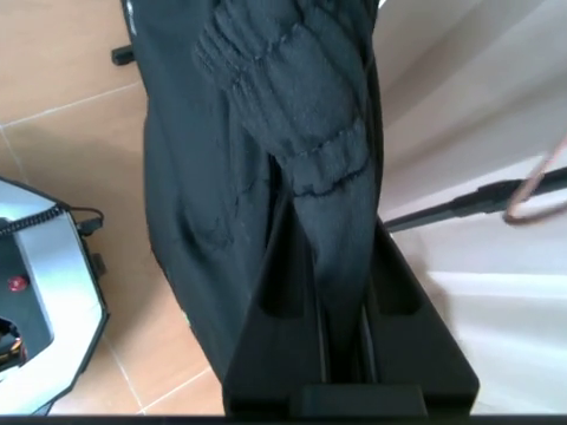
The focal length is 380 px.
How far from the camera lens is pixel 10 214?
32.16 inches

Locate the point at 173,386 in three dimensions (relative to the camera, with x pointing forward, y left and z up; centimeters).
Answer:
(108.8, 31.3, -49.6)

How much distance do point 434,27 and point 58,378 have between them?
3.254ft

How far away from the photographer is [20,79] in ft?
3.47

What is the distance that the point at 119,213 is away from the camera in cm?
110.8

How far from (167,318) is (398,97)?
865mm

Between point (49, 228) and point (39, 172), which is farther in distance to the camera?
point (39, 172)

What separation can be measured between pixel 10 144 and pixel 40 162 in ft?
0.29

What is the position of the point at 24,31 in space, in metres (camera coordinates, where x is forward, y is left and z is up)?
(1.066, 0.716, 0.502)

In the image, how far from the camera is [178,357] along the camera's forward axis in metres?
1.10

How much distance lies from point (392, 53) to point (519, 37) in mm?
288

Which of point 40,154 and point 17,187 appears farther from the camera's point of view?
point 40,154

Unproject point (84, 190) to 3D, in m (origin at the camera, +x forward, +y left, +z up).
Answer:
(1.092, 0.561, 0.061)

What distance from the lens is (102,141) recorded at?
111.6 centimetres

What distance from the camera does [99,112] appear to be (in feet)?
3.67

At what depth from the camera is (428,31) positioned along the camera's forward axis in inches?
28.47

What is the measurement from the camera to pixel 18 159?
1.05 meters

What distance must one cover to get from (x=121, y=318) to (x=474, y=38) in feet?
3.52

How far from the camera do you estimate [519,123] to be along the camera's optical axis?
0.67 m

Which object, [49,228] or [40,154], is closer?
[49,228]

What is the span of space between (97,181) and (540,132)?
1.08 meters
